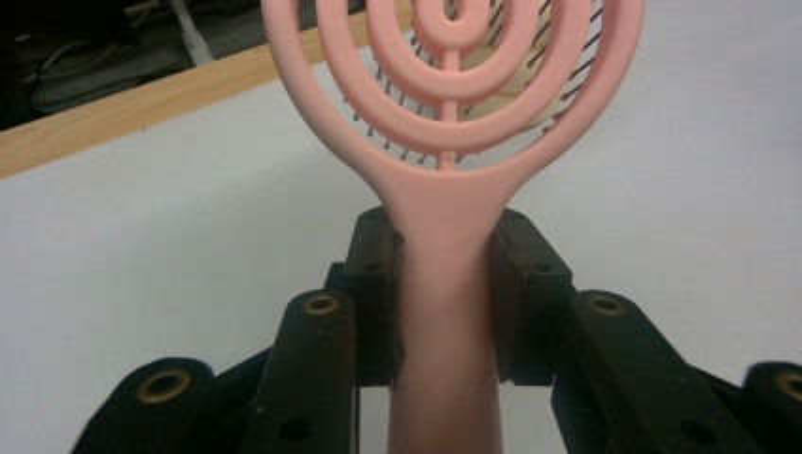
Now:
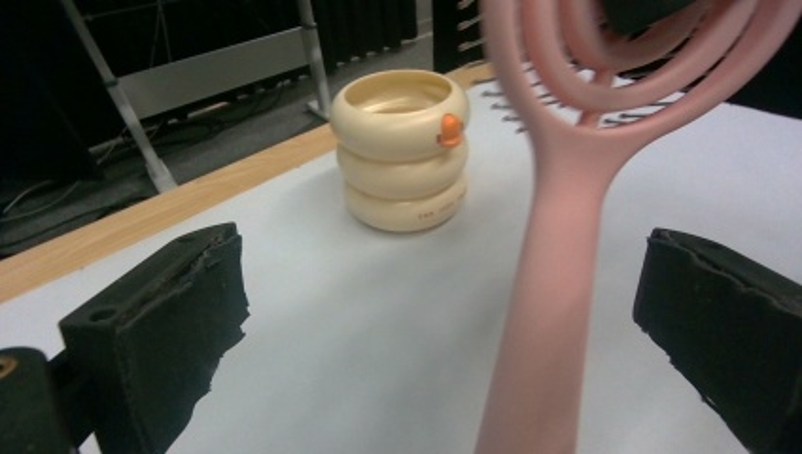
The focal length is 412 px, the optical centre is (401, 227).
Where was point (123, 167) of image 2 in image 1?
[159, 34]
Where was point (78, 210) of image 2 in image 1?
[115, 76]
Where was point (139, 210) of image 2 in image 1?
[196, 75]
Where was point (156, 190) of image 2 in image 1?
[192, 63]
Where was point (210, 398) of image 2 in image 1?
[286, 276]
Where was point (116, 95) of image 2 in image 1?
out of view
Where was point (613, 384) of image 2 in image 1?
[712, 321]
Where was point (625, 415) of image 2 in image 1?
[722, 352]
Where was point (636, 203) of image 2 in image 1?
[758, 131]
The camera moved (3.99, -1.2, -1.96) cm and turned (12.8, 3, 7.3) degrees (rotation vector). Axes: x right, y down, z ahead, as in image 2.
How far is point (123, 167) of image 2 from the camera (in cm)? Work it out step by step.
In image 1: (159, 34)
Lens distortion: small
With the camera's turn undone = (159, 34) rotated by (-12.8, -3, -7.3) degrees = (130, 164)
Shift in x = 130 − 123 = 7 px, too small to triangulate
Depth ≈ 170.1 cm
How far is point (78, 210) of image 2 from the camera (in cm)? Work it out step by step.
In image 1: (115, 76)
Lens distortion: small
With the camera's turn undone = (115, 76) rotated by (-12.8, -3, -7.3) degrees = (85, 208)
Shift in x = 85 − 78 = 7 px, too small to triangulate
Depth ≈ 149.7 cm
